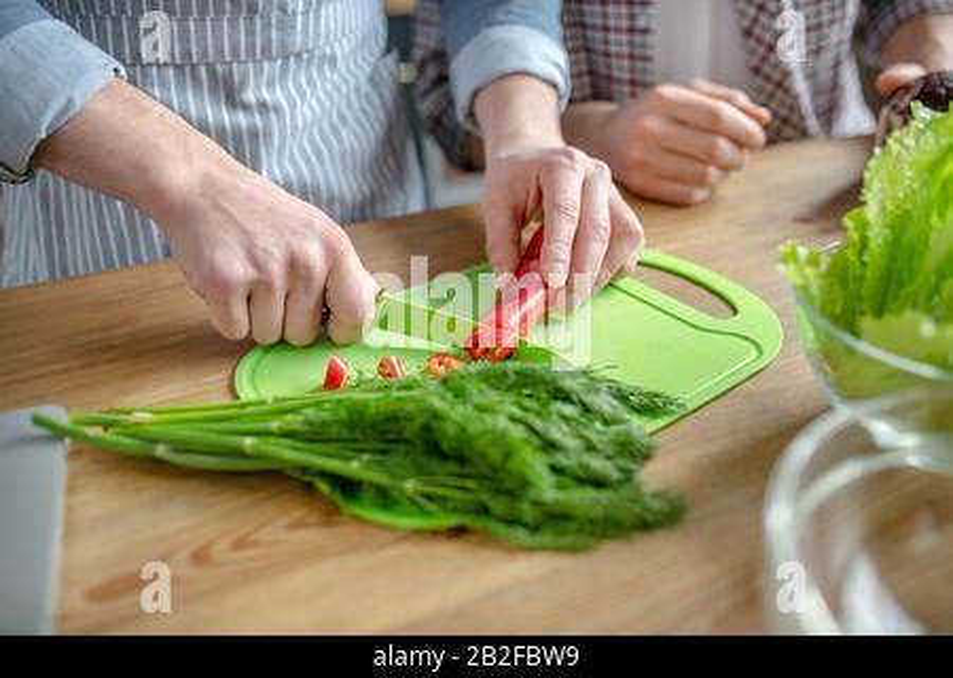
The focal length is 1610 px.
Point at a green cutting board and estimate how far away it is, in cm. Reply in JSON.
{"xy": [596, 340], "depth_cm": 94.6}
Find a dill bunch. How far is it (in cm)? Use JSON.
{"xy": [435, 450], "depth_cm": 79.8}
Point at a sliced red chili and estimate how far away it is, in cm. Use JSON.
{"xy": [513, 310], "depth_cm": 94.2}
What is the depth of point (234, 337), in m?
0.917
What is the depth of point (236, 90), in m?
1.085
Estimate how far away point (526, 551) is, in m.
0.781
